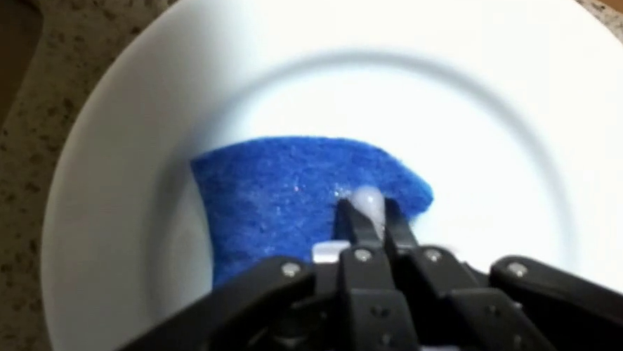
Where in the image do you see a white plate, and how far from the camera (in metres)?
[381,1], 0.168 metres

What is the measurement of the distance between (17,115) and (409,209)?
0.14 metres

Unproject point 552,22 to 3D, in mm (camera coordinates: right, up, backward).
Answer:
(77, 49, -172)

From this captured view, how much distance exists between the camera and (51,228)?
0.527ft

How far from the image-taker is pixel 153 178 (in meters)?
0.17

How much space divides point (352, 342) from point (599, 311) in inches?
2.14

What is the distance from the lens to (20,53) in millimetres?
324

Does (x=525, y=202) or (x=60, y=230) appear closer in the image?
(x=60, y=230)

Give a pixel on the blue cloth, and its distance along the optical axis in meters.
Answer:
[269,196], 0.170 meters

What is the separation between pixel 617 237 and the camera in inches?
7.27

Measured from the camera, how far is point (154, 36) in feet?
0.52

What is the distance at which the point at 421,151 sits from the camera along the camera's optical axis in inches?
7.24

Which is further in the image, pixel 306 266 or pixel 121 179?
pixel 121 179

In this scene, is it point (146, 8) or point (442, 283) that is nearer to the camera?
point (442, 283)

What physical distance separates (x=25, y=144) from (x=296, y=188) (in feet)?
0.33

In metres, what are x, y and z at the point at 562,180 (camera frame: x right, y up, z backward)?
(0.085, -0.002, -0.184)

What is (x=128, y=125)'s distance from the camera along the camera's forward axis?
0.531ft

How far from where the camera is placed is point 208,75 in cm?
16.5

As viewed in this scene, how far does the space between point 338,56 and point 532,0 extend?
0.06 metres
